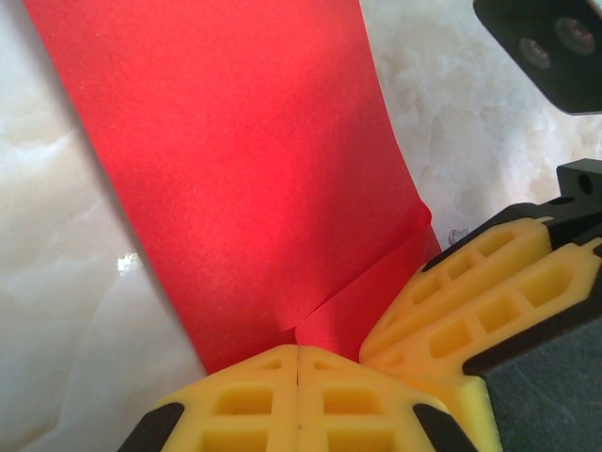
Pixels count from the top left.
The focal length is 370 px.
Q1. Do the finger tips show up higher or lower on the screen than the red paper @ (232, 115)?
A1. lower

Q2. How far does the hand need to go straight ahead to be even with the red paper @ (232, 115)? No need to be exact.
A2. approx. 1 in

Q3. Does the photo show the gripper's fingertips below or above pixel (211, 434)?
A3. above

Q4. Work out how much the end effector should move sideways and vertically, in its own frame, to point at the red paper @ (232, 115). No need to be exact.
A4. 1 in to the left, 2 in up

